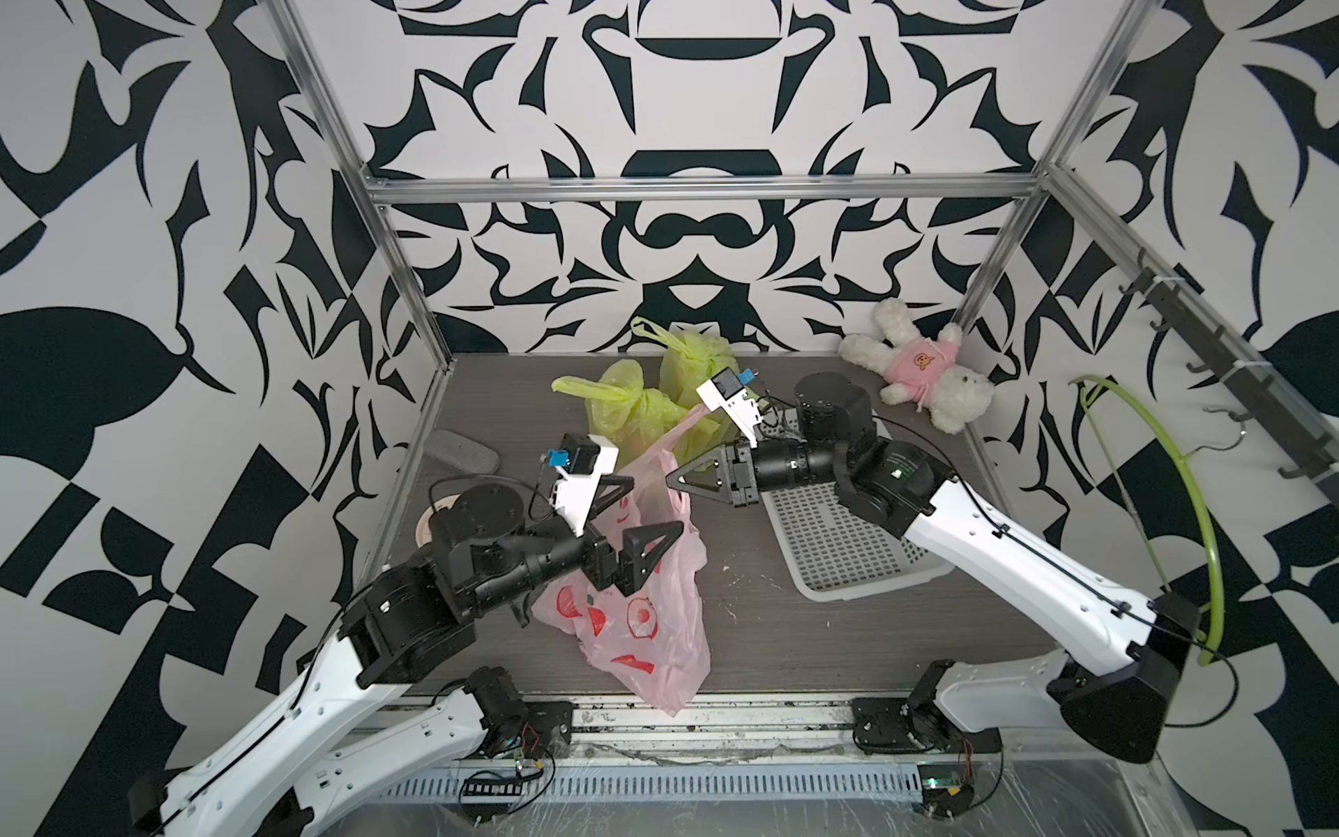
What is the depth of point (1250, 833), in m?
0.622
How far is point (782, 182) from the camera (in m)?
0.951
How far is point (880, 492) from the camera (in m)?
0.489
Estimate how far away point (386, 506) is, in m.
1.036
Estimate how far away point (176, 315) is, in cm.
59.7
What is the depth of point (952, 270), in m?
1.107
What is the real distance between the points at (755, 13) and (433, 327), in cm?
86.7
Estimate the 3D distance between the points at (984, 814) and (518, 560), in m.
0.718
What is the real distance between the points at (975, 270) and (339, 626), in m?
1.221
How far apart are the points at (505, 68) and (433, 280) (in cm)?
46.4
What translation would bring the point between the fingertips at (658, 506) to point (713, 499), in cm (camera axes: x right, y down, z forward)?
6.0, -0.8, 0.4
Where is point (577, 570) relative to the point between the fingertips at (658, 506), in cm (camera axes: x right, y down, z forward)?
-7.5, 4.7, -7.6
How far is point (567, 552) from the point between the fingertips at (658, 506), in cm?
12.0
